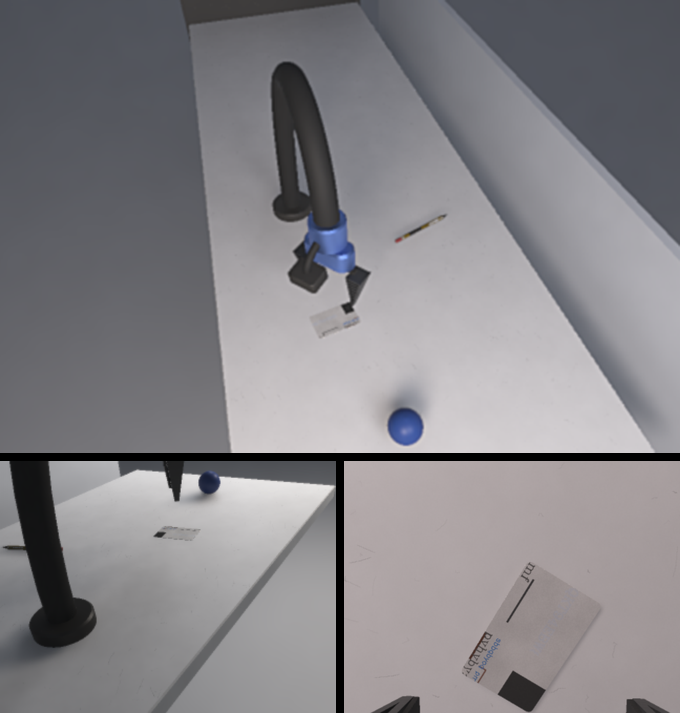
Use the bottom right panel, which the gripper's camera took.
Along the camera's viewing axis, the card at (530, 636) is 185 mm out.
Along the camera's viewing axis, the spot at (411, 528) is 181 mm out.
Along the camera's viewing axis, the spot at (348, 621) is 191 mm out.
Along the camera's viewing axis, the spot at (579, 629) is 183 mm out.
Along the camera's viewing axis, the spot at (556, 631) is 184 mm out.
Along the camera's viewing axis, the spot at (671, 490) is 169 mm out.
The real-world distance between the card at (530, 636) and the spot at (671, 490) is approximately 122 mm.
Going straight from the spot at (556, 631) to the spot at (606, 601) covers 37 mm.
